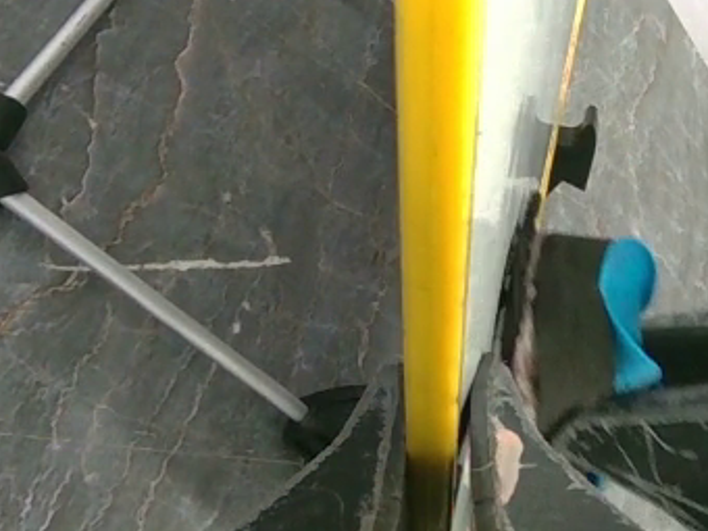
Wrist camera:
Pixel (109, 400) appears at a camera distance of 0.204 m.
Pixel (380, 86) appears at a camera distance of 0.298 m.
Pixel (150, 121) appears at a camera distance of 0.233 m.
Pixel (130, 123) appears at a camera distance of 0.229 m.
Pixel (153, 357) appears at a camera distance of 0.214 m.
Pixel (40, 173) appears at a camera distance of 0.209 m.
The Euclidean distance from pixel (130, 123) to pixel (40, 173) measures 0.029 m.
